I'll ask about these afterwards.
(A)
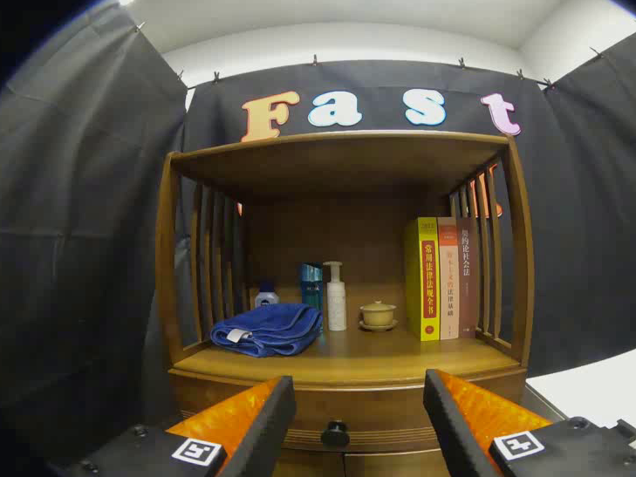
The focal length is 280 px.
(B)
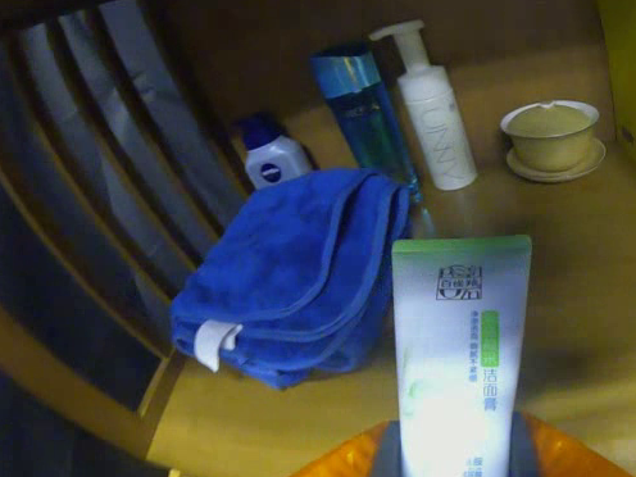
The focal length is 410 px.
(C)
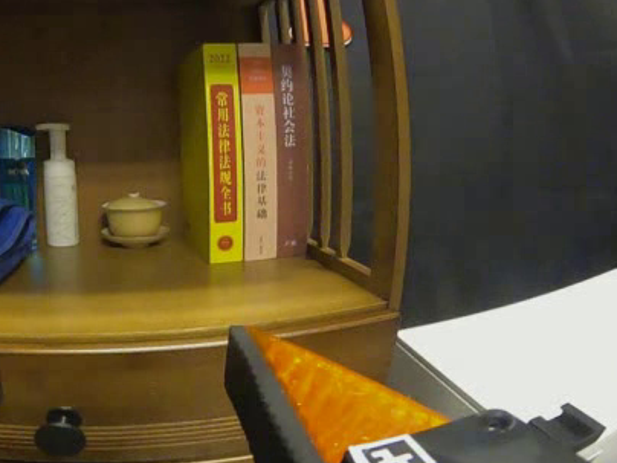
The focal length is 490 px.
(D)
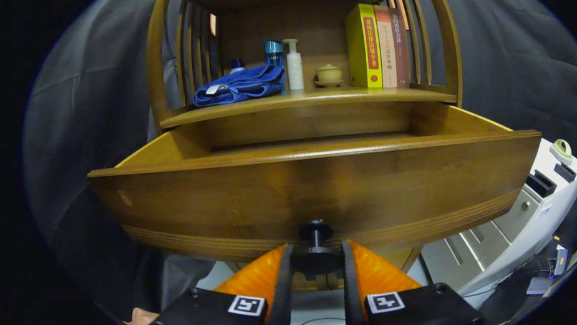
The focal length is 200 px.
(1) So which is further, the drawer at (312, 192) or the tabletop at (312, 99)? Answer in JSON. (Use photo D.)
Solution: {"result": "tabletop"}
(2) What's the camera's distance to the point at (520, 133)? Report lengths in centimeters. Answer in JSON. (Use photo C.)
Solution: {"result_cm": 142.2}
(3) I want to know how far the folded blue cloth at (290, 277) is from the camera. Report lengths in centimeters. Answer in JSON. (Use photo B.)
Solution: {"result_cm": 27.7}
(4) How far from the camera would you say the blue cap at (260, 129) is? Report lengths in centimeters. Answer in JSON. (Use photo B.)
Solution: {"result_cm": 41.3}
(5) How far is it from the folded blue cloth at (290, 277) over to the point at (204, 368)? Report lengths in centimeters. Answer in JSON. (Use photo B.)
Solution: {"result_cm": 13.8}
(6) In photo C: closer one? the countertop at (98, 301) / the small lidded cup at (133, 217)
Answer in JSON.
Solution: {"result": "countertop"}
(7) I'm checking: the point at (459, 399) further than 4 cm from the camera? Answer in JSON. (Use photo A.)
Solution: {"result": true}
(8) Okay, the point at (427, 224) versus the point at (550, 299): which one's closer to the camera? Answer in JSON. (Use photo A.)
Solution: {"result": "point at (427, 224)"}
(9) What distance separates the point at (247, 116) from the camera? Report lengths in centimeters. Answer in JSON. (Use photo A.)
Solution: {"result_cm": 144.7}
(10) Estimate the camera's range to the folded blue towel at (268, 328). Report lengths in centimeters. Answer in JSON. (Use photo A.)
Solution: {"result_cm": 48.6}
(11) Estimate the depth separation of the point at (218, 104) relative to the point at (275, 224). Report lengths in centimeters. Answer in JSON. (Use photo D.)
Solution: {"result_cm": 25.1}
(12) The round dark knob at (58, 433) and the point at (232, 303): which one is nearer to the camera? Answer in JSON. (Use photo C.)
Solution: {"result": "round dark knob at (58, 433)"}
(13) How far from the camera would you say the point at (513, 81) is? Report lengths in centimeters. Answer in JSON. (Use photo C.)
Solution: {"result_cm": 139.2}
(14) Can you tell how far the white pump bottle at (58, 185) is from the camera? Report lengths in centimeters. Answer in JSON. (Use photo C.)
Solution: {"result_cm": 58.6}
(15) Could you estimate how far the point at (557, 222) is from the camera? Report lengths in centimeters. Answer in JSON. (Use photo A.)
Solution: {"result_cm": 95.6}
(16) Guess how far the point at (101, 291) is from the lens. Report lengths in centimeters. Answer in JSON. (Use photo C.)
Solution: {"result_cm": 44.8}
